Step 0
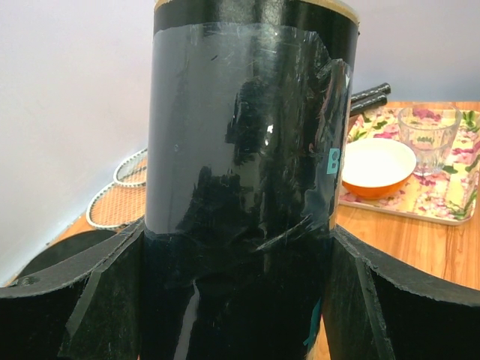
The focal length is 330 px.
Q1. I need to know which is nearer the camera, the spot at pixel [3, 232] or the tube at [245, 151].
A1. The tube at [245, 151]

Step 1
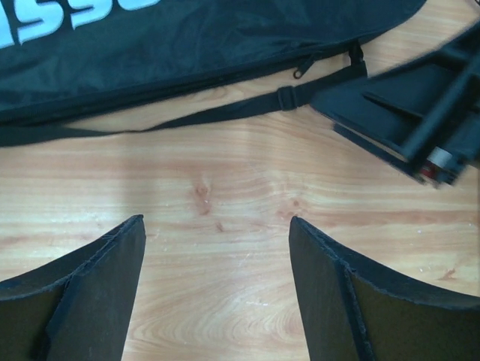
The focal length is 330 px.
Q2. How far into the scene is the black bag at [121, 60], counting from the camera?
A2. About 270 millimetres

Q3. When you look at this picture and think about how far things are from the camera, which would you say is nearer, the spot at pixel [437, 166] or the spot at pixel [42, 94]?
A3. The spot at pixel [437, 166]

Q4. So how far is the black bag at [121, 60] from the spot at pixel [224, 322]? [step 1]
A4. About 246 millimetres

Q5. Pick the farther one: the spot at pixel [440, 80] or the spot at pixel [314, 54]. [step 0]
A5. The spot at pixel [440, 80]

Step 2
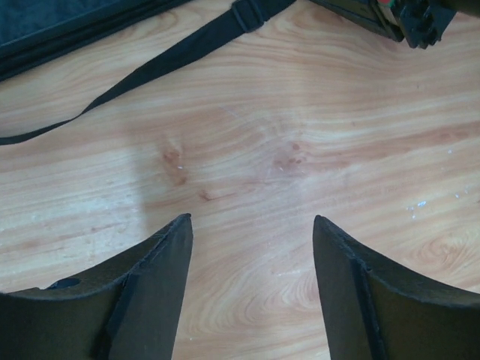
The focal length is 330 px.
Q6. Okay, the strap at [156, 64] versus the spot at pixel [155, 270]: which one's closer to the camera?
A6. The spot at pixel [155, 270]

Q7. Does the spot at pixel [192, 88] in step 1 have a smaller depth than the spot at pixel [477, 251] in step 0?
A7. Yes

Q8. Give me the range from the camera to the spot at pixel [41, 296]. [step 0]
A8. About 60 millimetres

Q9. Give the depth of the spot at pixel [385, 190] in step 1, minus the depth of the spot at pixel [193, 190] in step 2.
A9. 113 millimetres

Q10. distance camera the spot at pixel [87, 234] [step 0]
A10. About 574 millimetres

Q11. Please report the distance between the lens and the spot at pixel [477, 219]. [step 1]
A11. About 377 millimetres

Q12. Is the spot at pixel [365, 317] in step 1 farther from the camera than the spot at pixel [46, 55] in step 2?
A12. No

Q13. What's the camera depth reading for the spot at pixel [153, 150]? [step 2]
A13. About 226 millimetres

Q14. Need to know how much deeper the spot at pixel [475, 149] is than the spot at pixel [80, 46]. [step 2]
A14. About 70 millimetres

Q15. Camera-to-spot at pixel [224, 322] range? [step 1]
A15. About 287 millimetres

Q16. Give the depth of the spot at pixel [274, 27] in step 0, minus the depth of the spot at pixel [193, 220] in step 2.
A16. -147 millimetres

